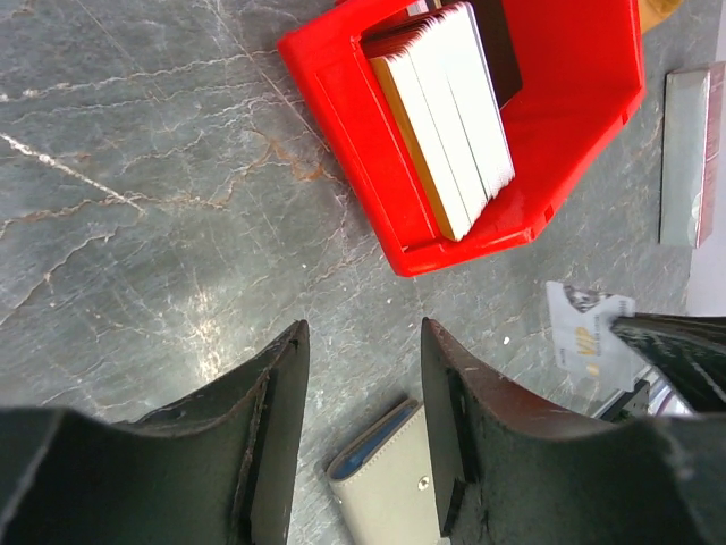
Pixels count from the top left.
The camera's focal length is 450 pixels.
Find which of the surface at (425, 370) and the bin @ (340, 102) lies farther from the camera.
The bin @ (340, 102) lies farther out.

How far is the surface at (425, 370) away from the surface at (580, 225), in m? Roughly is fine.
Around 0.33 metres, point to point.

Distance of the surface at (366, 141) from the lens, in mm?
Somewhere near 184 millimetres.

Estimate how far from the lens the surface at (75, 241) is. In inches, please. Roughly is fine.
That's 6 inches.

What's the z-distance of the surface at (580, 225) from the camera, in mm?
The depth is 399 millimetres.

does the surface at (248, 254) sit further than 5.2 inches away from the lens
Yes.

